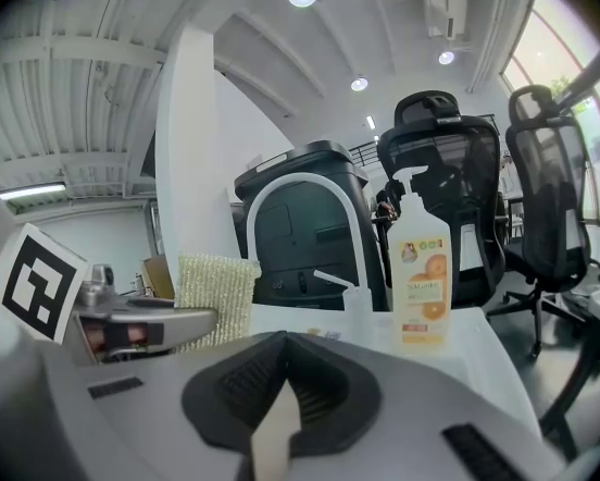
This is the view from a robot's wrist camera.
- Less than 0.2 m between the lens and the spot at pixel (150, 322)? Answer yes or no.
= Yes.
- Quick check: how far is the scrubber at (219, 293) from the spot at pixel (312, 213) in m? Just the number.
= 0.468
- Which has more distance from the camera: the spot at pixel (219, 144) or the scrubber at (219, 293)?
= spot at pixel (219, 144)
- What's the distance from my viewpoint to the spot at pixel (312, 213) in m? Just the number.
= 0.580
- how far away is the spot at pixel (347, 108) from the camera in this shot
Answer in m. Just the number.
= 4.414
